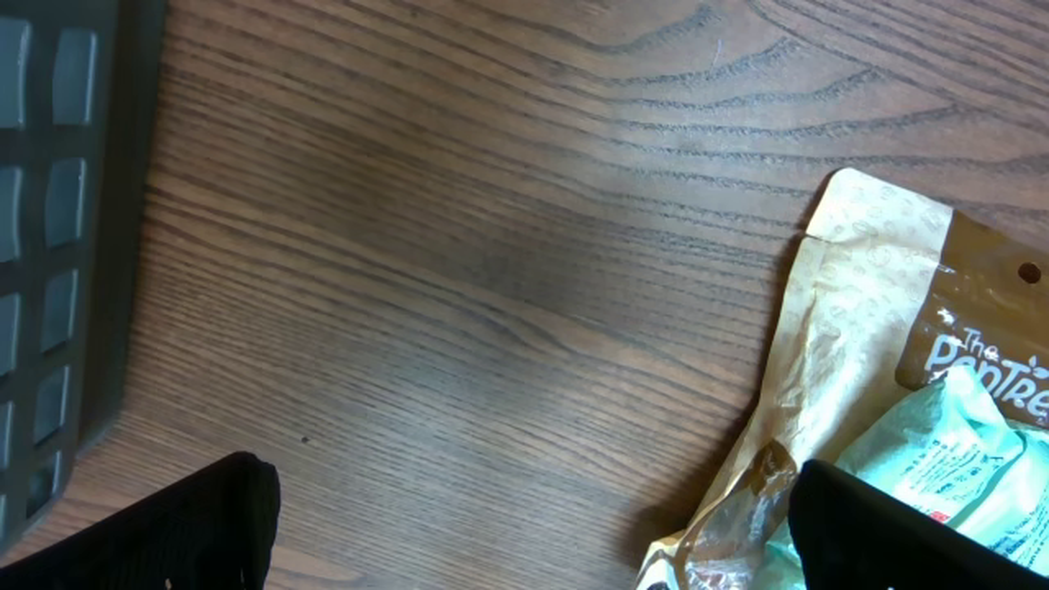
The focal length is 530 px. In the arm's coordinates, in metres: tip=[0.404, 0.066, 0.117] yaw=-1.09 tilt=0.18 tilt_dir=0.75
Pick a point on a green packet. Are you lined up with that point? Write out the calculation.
Green packet: at (956, 459)
Where the gripper would land: (539, 294)
Error right in the picture ≈ 0.128 m
Error up in the picture ≈ -0.031 m
Picture right, in the arm's axes = (cos(yaw), sin(yaw)) = (cos(-1.09), sin(-1.09)) = (0.462, -0.887)
Picture up, in the arm's axes = (-sin(yaw), cos(yaw)) = (0.887, 0.462)
Move = error right · picture right + error up · picture up = 0.128 · (0.462, -0.887) + (-0.031) · (0.887, 0.462) = (0.032, -0.128) m
Target = tip + move = (0.404, 0.066) + (0.032, -0.128) = (0.436, -0.062) m
Distance to move = √(0.032² + (-0.128)²) = 0.132 m
Lined up (within 0.02 m)? 0.132 ≥ 0.02, so no
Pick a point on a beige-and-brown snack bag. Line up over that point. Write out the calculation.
Beige-and-brown snack bag: at (915, 295)
Where the gripper would land: (539, 294)
Error right in the picture ≈ 0.134 m
Error up in the picture ≈ 0.009 m
Picture right, in the arm's axes = (cos(yaw), sin(yaw)) = (cos(-1.09), sin(-1.09)) = (0.462, -0.887)
Picture up, in the arm's axes = (-sin(yaw), cos(yaw)) = (0.887, 0.462)
Move = error right · picture right + error up · picture up = 0.134 · (0.462, -0.887) + 0.009 · (0.887, 0.462) = (0.070, -0.115) m
Target = tip + move = (0.404, 0.066) + (0.070, -0.115) = (0.474, -0.049) m
Distance to move = √(0.070² + (-0.115)²) = 0.135 m
Lined up to begin with (within 0.02 m)? 0.135 ≥ 0.02, so no
